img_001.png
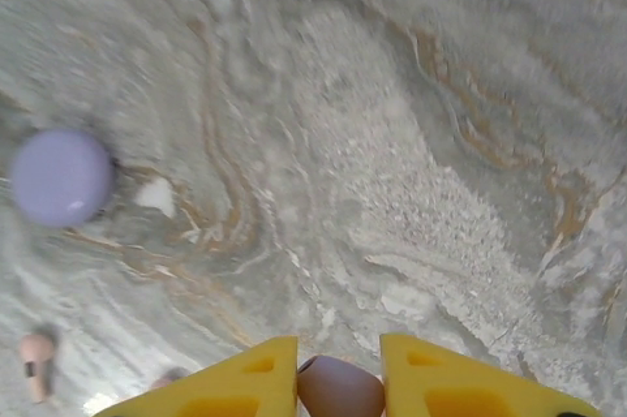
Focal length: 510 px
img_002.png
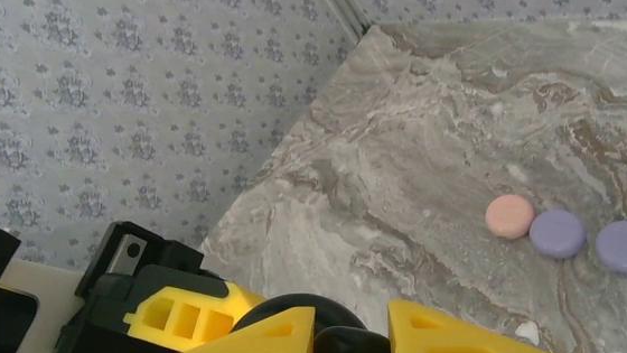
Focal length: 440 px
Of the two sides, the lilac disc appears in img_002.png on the right.
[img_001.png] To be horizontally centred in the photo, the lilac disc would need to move right.
